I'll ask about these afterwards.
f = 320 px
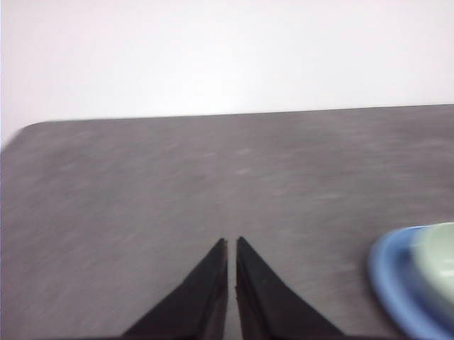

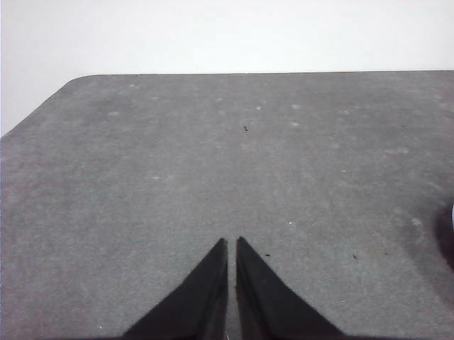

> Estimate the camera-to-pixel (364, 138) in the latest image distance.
About 17.8 inches.
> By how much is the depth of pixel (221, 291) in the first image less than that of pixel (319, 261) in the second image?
6.6 inches.
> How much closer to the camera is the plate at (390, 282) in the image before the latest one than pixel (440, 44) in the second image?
14.4 inches.
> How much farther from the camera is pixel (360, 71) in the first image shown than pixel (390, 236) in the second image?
18.7 inches.
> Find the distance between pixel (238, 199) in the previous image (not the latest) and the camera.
About 18.5 inches.
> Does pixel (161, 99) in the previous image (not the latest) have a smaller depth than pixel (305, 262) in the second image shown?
Nope.
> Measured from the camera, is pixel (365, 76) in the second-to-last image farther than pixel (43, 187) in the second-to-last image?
Yep.
